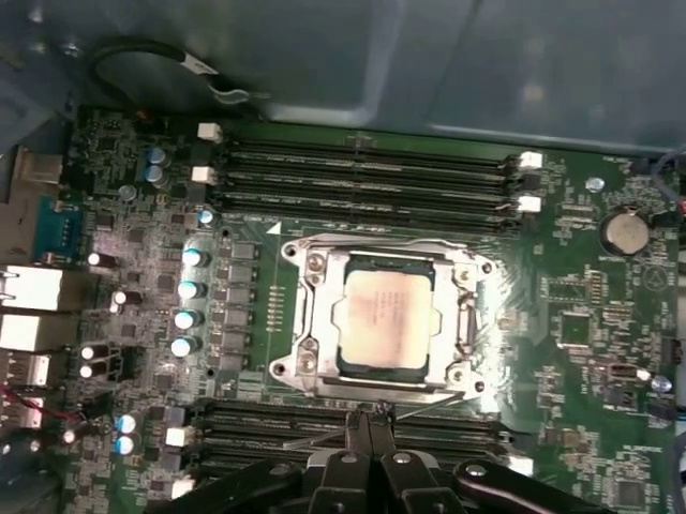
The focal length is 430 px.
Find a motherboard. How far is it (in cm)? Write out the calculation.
Position in the image: (296, 275)
Opposite edges: (79, 311), (675, 309)
Size in the image = sqrt((675 - 79)^2 + (311 - 309)^2) = 596 px
Physical size ≈ 29.0 cm
Distance = focal length * physical size / size in the image = 430 * 29.0 / 596 = 20.9 cm
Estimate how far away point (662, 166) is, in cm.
20.6
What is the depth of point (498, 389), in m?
0.202
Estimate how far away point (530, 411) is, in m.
0.201
